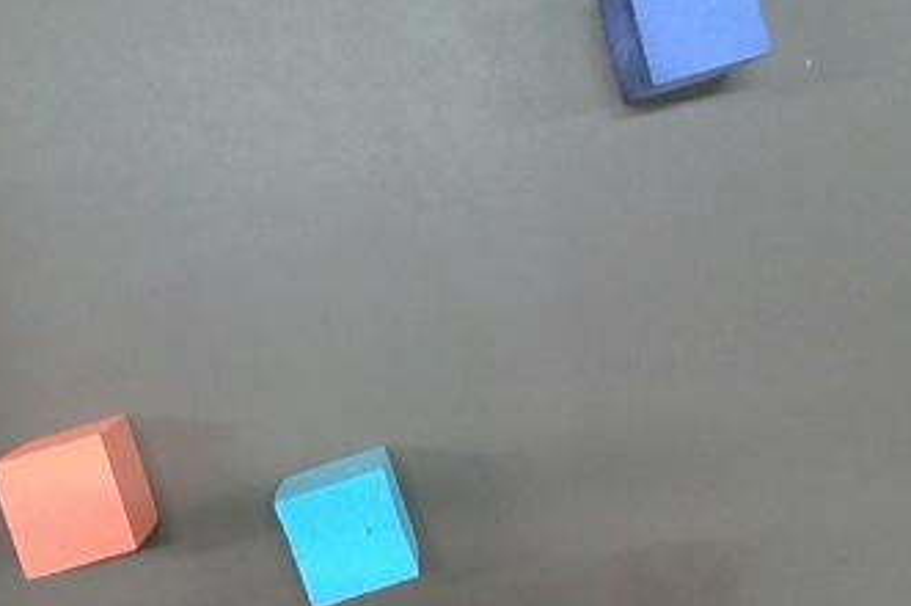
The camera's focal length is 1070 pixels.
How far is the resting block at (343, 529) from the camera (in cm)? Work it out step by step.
True size: about 6.1 cm
Endpoints: (289, 548), (406, 509)
Size in pixels = sqrt((406 - 289)^2 + (548 - 509)^2) = 123 px
Distance = focal length * true size / size in pixels = 1070 * 6.1 / 123 = 53.1 cm
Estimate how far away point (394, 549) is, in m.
0.527
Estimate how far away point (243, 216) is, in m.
0.568
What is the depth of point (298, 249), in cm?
57.1
